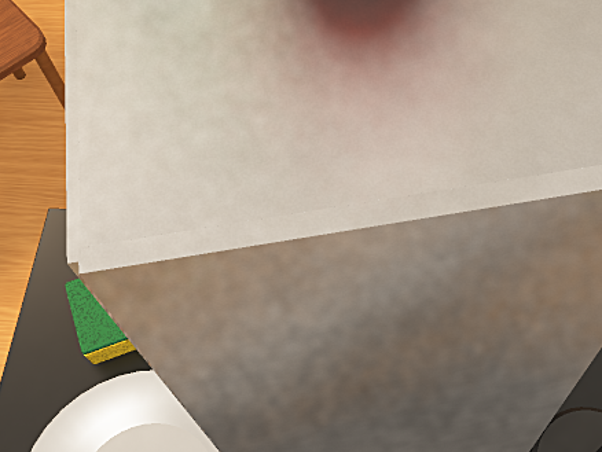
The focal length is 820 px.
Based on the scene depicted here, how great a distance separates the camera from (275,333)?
309 millimetres

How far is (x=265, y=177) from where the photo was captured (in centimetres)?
25.7

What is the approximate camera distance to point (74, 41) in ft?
0.950

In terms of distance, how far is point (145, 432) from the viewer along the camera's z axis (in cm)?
91.0
